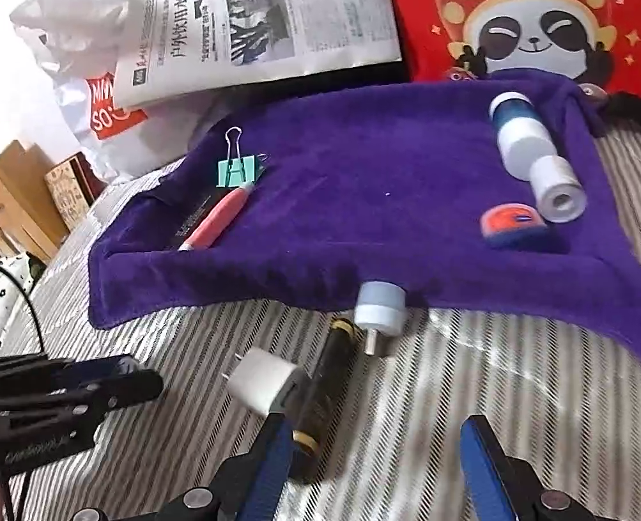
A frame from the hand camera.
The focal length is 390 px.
**Given point (234,20) and the black tube near (326,380), return the one closer to the camera.**
the black tube near (326,380)

**Point (83,160) vs point (127,181): is the first one farther from the camera? Answer yes or no.**
yes

**Give me the depth of point (625,467).**
4.1 inches

**Checking: how far is point (535,285) from my camera right now?**
5.9 inches

**How much distance separates the camera from point (544,291)?**
5.9 inches

**If I drew a straight line from point (625,467) to the black tube near (326,380), how long would it be?**
5.3 inches

**Now find how far point (535,285) is from point (127,181).**
20.0 inches

**I want to know how far point (294,247) is from the camera.**
7.9 inches

